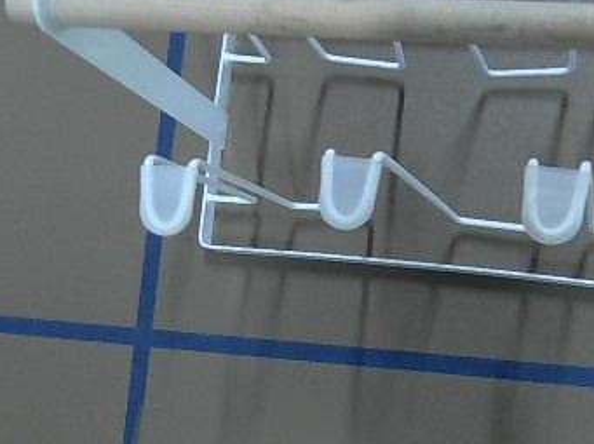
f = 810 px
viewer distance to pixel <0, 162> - 49.2 centimeters.
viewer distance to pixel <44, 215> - 47.9 centimeters.
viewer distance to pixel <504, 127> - 41.3 centimeters.
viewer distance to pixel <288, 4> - 26.5 centimeters.
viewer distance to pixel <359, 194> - 26.8 centimeters.
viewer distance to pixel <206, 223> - 44.4 centimeters.
